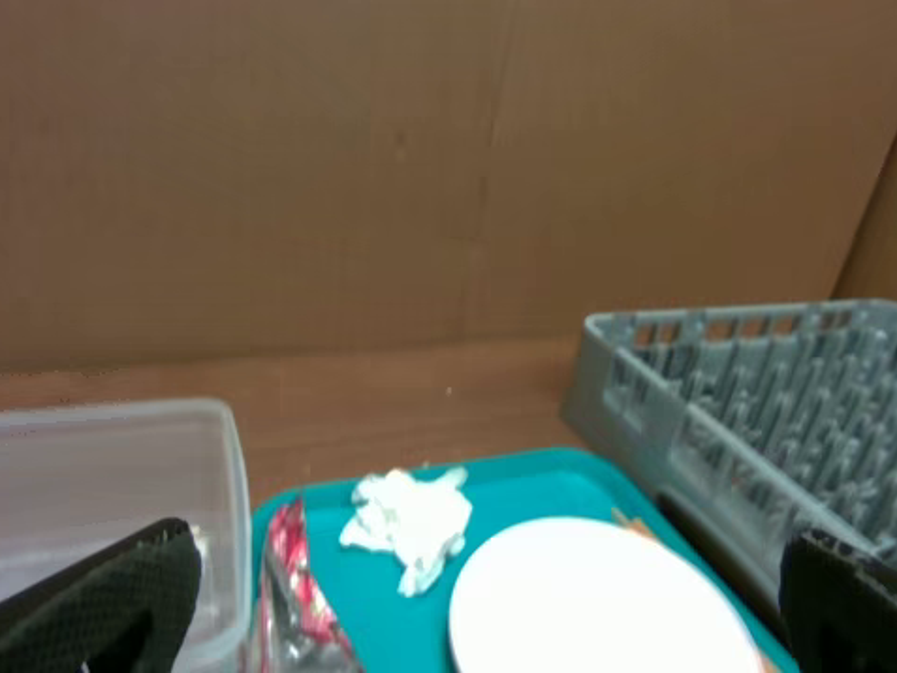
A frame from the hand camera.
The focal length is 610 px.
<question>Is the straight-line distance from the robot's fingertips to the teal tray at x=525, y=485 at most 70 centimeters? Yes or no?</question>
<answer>yes</answer>
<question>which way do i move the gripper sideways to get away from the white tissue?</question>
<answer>right</answer>
